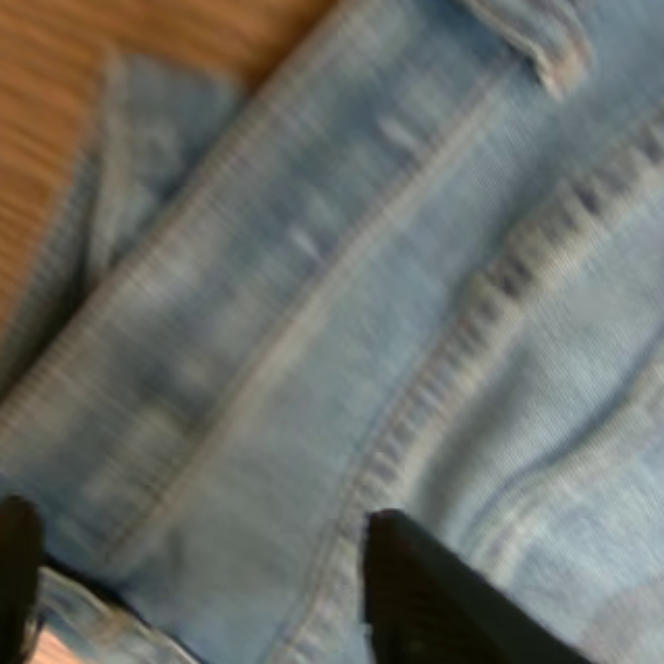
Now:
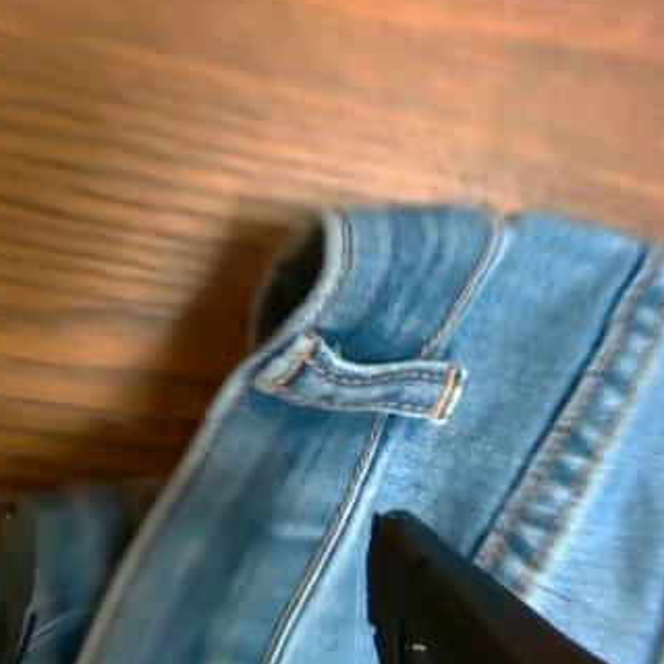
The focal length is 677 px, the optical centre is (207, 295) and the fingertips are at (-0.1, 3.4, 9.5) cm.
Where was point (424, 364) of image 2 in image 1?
[566, 8]
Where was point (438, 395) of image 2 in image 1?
[566, 52]
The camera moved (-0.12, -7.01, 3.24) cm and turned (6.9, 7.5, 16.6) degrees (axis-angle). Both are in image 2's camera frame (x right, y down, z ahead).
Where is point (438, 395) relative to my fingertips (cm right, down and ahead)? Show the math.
Same point in image 1: (566, 52)
Lens distortion: small
Without the rotation = (566, 52) rotated by (-6.9, -7.5, -16.6) degrees = (385, 78)
Shift in y = 78 - 395 = -317 px
Pixels from centre = 78 - 295 = -217 px
Depth = (focal length * move down - pixels from centre * move ahead) / shift = (677 * (-7.01) - (-217) * 3.24) / (-317) = (-4745.77 - (-703.08)) / (-317) = -4042.69 / (-317) = 12.8 cm
Right of the camera = (x - centre x) * depth / focal length = (438 - 207) * 12.8 / 677 = 4.4 cm
Down from the camera = (y - centre y) * depth / focal length = (395 - 295) * 12.8 / 677 = 1.9 cm
Offset = (right, down, depth) - fingertips = (4.4, 1.9, 12.8) - (-0.1, 3.4, 9.5) = (4.5, -1.5, 3.3) cm
Would closing now pinch that exact spot? no
